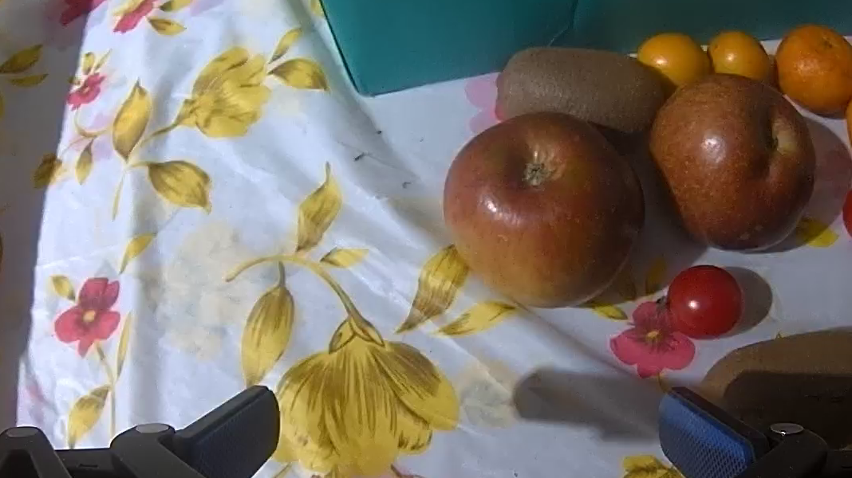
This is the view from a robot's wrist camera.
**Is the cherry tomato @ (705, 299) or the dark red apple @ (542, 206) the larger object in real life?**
the dark red apple

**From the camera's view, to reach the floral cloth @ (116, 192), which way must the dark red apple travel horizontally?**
left

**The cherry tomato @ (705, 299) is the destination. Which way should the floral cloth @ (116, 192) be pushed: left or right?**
right

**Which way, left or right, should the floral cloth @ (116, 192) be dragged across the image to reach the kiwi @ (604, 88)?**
right

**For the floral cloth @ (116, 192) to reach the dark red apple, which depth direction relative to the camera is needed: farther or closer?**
closer

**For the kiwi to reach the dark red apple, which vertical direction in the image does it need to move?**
down

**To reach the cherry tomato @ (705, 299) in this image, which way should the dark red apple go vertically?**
down

